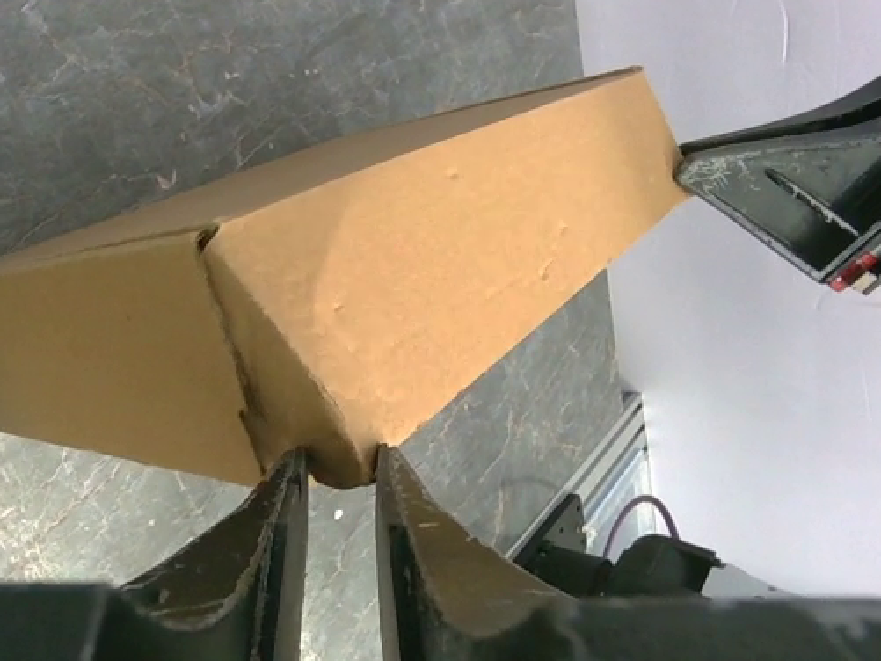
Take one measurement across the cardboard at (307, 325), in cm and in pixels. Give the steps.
Actual span ≈ 29.1 cm
Opposite edges: (9, 432), (681, 192)
Apparent span = √((681 - 9)² + (432 - 192)²) = 714 px
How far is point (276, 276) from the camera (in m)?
0.140
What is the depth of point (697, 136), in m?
0.666
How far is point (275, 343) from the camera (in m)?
0.139
